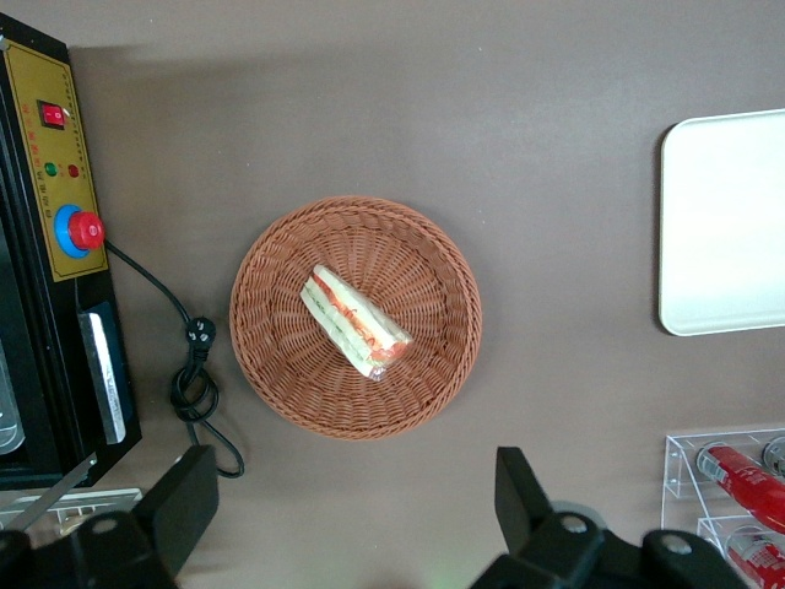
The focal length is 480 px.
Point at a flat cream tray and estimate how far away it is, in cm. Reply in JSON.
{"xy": [724, 221], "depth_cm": 58.0}
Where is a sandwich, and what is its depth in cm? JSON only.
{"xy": [357, 322], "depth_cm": 50.4}
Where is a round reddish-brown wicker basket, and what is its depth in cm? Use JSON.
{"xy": [405, 246], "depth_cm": 57.2}
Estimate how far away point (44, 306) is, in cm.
47.0
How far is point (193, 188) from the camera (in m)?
0.570
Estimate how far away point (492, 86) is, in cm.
54.9
